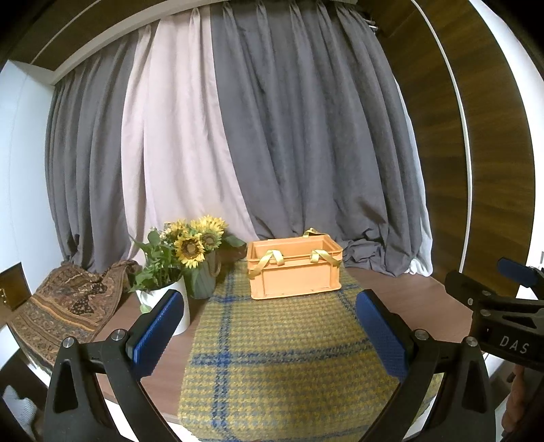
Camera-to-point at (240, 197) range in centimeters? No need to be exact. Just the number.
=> 82
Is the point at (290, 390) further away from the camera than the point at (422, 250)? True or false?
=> False
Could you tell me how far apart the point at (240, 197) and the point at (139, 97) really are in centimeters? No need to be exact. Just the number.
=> 63
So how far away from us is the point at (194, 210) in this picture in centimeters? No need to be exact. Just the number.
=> 76
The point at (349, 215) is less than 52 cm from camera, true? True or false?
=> False
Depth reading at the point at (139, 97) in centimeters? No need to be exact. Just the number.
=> 60
